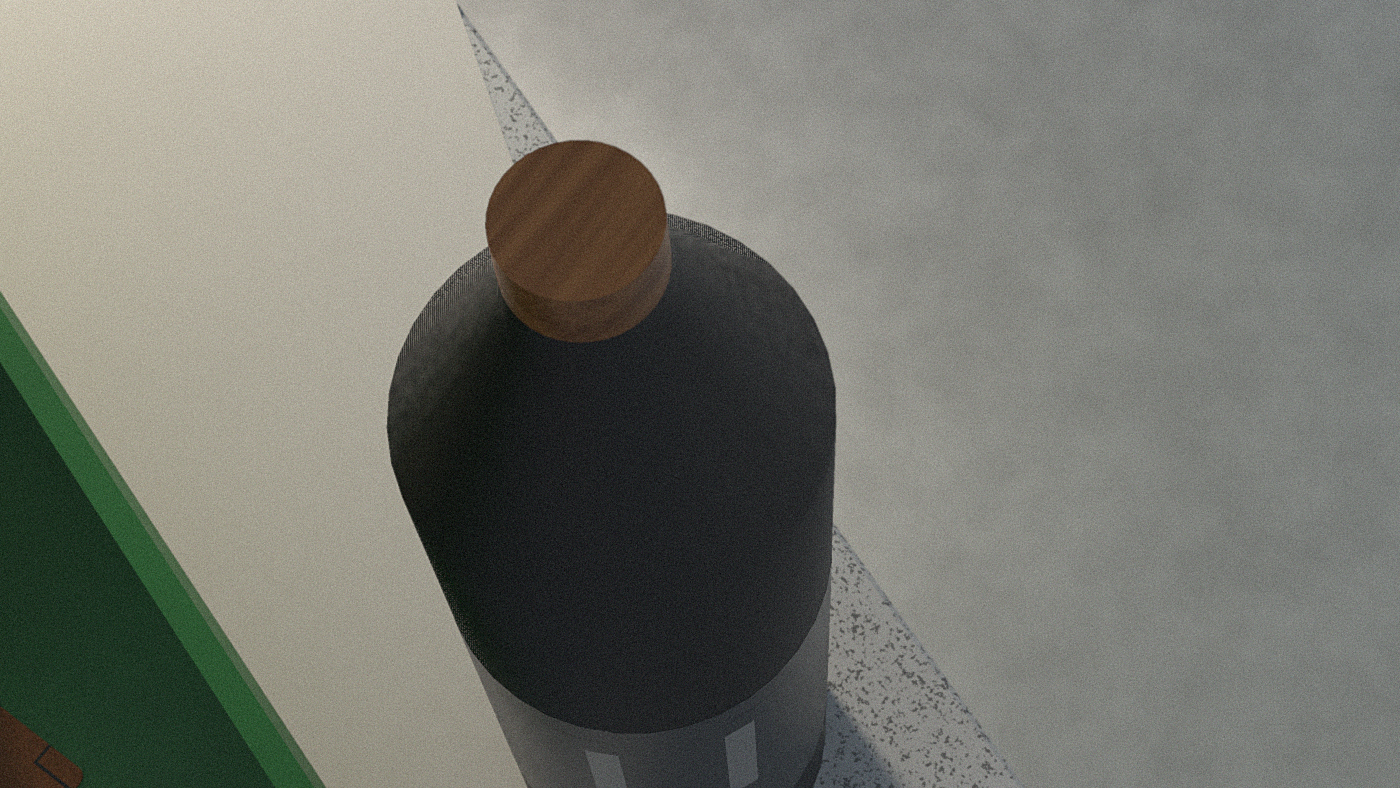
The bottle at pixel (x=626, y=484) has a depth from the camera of 42.0 cm.
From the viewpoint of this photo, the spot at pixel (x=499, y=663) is 49.7 cm away.
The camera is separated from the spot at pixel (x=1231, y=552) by 158.9 cm.
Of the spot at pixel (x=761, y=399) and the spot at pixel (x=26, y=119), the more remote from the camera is the spot at pixel (x=26, y=119).
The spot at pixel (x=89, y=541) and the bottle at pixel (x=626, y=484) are 32.6 cm apart.
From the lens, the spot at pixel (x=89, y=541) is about 69.8 cm away.
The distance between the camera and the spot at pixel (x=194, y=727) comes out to 67.4 cm.
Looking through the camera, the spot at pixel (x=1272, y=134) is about 171.6 cm away.
